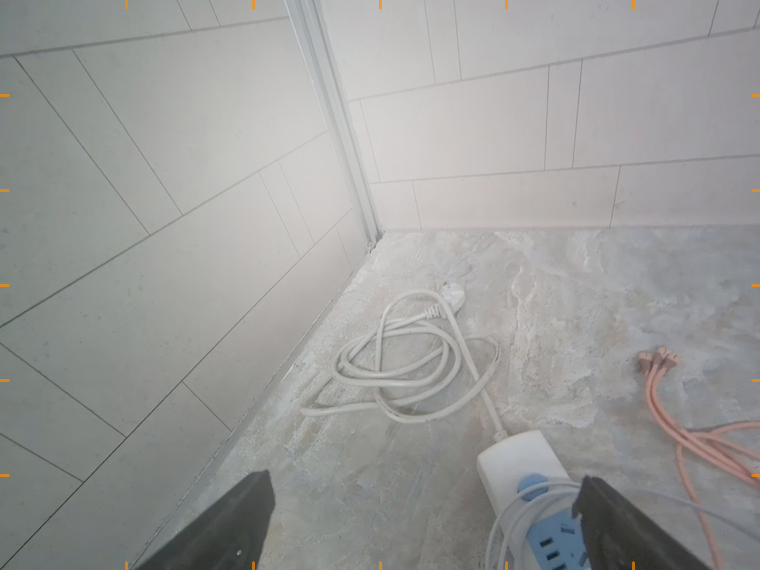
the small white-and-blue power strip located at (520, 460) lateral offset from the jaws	right 0.068 m
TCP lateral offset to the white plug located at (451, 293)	right 0.035 m
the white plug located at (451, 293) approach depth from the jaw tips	0.286 m
